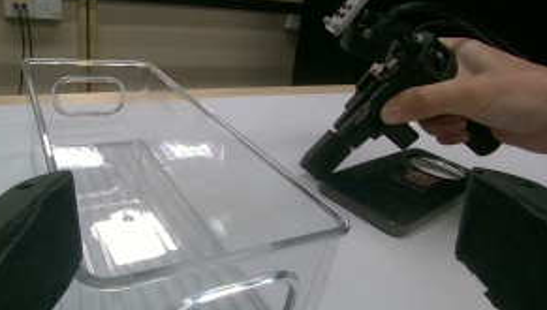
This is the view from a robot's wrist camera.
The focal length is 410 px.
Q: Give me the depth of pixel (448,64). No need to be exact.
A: Seen from the camera, pixel (448,64) lies at a depth of 0.30 metres.
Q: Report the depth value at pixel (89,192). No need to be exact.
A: Looking through the camera, pixel (89,192) is about 0.28 metres away.
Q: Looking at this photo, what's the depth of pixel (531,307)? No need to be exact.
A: As far as I can tell, pixel (531,307) is 0.08 metres from the camera.
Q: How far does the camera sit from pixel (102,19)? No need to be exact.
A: From the viewpoint of this photo, pixel (102,19) is 1.42 metres away.
